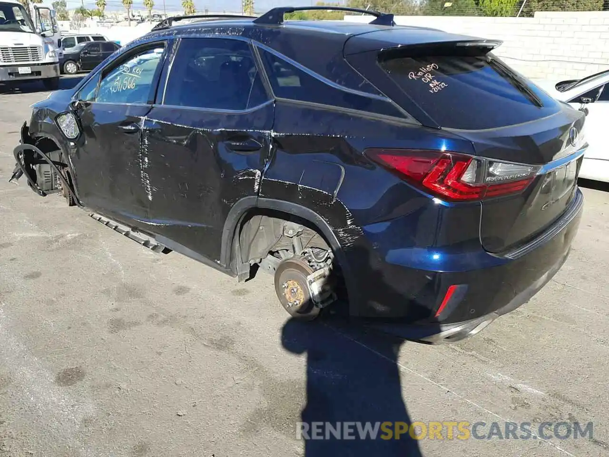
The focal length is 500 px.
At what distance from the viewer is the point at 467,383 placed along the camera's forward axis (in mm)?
2783

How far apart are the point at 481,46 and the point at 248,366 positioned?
2326 millimetres

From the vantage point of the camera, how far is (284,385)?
278 cm

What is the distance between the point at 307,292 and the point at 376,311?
0.62 m

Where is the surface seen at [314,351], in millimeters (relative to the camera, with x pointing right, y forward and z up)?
(61, 3076, -761)

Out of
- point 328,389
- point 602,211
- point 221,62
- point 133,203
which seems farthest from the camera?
point 602,211

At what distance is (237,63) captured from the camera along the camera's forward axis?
3.18 m

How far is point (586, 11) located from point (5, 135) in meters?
17.8

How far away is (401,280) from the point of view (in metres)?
2.45

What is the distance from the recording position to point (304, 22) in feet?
10.6

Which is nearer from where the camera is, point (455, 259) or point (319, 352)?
point (455, 259)

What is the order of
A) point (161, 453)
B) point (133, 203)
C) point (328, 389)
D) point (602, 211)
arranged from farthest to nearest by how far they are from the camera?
point (602, 211) > point (133, 203) > point (328, 389) > point (161, 453)

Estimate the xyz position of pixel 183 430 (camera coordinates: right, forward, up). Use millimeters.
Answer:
(-600, 2465, -1005)

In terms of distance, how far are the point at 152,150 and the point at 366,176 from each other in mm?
1790

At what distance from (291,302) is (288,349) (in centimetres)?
33

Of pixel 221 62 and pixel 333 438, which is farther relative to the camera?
pixel 221 62

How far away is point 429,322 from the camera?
250cm

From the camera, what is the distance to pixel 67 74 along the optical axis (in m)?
23.9

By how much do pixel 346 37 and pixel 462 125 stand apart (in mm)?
859

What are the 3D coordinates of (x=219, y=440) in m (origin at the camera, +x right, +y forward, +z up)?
(-0.41, 2.40, -1.03)

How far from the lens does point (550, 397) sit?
106 inches

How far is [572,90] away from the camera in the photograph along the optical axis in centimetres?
612
